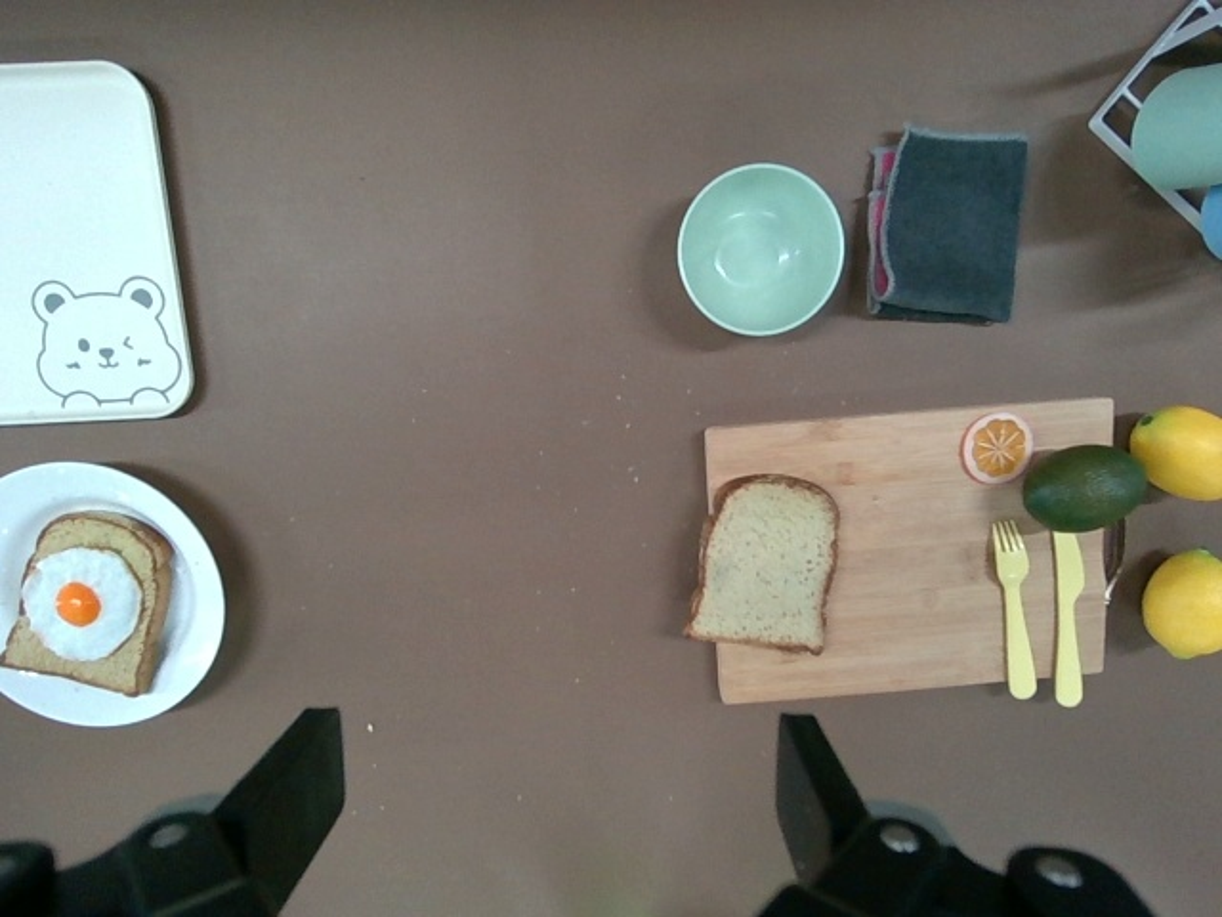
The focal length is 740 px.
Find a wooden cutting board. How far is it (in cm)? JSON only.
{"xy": [913, 600], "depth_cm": 61.6}
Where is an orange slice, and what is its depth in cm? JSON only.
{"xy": [999, 444], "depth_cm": 58.9}
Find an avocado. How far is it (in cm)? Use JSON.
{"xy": [1083, 488], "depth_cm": 54.4}
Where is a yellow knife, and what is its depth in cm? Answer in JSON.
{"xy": [1066, 673], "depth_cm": 61.9}
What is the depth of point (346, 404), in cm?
60.3
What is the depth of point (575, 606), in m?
0.633
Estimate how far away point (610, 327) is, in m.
0.592
